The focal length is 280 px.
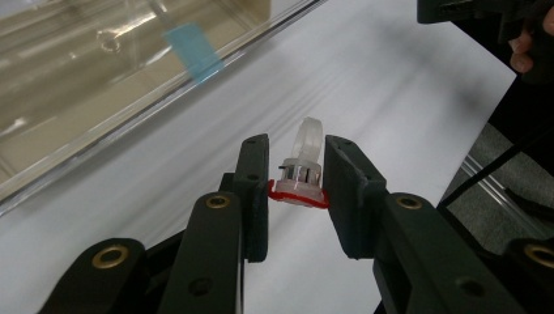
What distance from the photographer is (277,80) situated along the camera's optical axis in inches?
10.85

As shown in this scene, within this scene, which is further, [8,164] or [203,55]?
[8,164]

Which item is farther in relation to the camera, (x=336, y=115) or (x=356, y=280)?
(x=336, y=115)

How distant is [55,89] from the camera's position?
21.5cm

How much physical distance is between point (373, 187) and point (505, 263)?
0.109ft

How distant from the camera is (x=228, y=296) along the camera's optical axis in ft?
0.16

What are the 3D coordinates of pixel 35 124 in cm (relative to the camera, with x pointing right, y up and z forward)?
(-17.4, 2.3, 20.3)

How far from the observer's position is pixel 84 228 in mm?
190

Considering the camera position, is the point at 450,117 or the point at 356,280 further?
the point at 450,117

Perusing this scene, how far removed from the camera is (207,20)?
0.887 ft

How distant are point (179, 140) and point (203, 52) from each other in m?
0.10

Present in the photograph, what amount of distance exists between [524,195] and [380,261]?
1482 millimetres

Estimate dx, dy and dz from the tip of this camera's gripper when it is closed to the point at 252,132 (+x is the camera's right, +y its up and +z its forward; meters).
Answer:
(-0.031, 0.029, 0.134)

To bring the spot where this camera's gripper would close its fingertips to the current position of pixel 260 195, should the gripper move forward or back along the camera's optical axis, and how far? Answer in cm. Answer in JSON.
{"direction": "back", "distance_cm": 3.1}

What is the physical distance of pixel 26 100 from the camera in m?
0.21

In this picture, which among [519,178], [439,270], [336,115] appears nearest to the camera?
[439,270]

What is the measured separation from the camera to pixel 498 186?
45.57 inches

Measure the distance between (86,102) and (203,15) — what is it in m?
0.13

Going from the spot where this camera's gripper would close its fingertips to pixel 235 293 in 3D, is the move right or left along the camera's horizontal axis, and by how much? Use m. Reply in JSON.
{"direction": "left", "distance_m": 0.017}

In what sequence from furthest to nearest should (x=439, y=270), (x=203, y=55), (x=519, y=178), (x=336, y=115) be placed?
1. (x=519, y=178)
2. (x=336, y=115)
3. (x=203, y=55)
4. (x=439, y=270)

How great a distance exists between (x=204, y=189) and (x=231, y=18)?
0.17m

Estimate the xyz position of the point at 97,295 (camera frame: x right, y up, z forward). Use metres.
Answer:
(-0.032, -0.025, 0.051)

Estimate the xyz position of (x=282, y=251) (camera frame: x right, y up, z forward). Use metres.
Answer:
(0.004, -0.072, 0.215)

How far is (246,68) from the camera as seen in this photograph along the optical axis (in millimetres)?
272

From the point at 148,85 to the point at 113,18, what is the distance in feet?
0.24

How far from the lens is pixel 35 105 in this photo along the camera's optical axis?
8.18 inches

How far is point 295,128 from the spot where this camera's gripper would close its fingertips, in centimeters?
15.0
